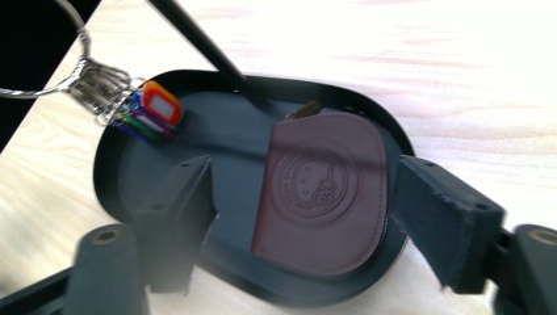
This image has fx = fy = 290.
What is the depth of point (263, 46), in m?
0.292
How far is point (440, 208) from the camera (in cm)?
7.7
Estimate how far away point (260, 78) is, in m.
0.233
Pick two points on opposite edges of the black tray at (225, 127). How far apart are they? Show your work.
True size ≈ 16.4 cm
Edge pixels: (240, 288), (263, 78)
Size in the image = √((263 − 240)² + (288 − 78)²) = 211 px
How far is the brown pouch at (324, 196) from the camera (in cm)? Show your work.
True size ≈ 10.6 cm
Edge pixels: (311, 275), (339, 113)
Size in the image = √((339 − 311)² + (275 − 113)²) = 164 px
Distance from the camera = focal length × true size / size in the image = 290 × 10.6 / 164 = 18.7 cm
